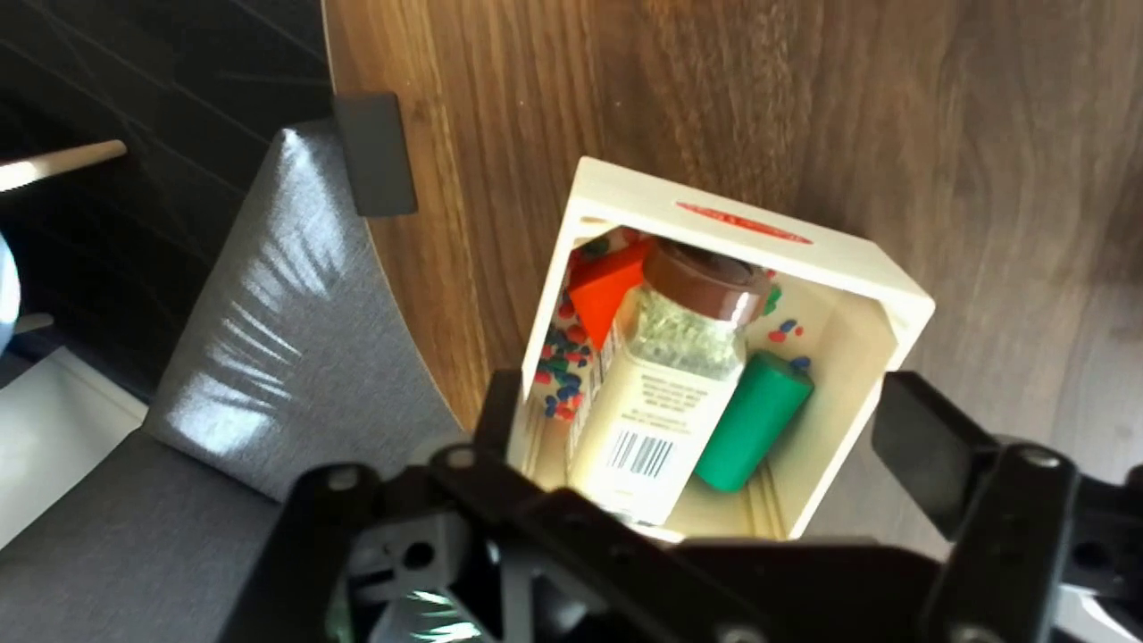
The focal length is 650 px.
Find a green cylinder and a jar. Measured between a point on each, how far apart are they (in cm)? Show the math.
Green cylinder: at (754, 420), depth ≈ 28.9 cm
Jar: at (660, 394), depth ≈ 22.9 cm
Gap across the image ≈ 5.2 cm
Depth gap = 28.9 - 22.9 = 6.0 cm
Distance = sqrt(gap across the image^2 + depth gap^2) = sqrt(5.2^2 + 6.0^2) = 7.9 cm
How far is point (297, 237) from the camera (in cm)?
100.9
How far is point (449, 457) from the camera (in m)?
0.11
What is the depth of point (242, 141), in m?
1.35
